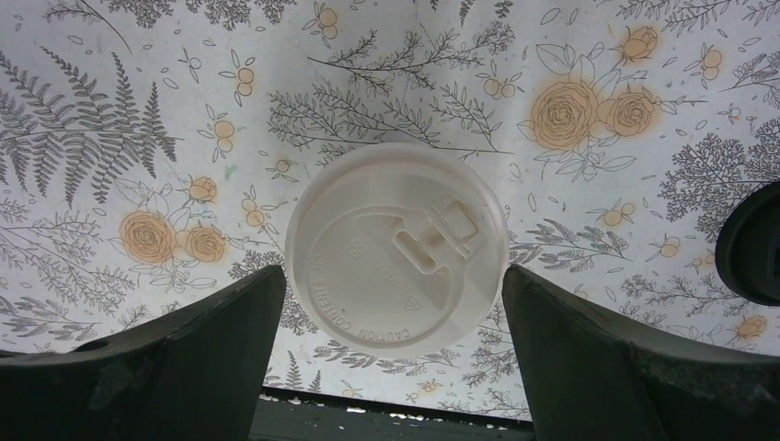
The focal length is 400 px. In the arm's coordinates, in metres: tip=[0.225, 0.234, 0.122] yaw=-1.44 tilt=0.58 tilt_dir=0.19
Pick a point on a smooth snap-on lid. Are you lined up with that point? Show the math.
Smooth snap-on lid: at (396, 247)
Spot straight below the gripper: (391, 270)
Offset right in the picture ≈ 0.002 m
Offset up in the picture ≈ 0.010 m
Picture right, in the arm's axes = (cos(yaw), sin(yaw)) = (cos(-1.44), sin(-1.44)) = (0.130, -0.991)
Picture up, in the arm's axes = (-sin(yaw), cos(yaw)) = (0.991, 0.130)
Move = offset right × picture right + offset up × picture up = 0.002 × (0.130, -0.991) + 0.010 × (0.991, 0.130) = (0.010, -0.001) m
New position = tip + move = (0.225, 0.234) + (0.010, -0.001) = (0.235, 0.233) m
Length of the move = √(0.010² + (-0.001)²) = 0.010 m
Lined up (within 0.02 m)? 0.010 < 0.02, so yes
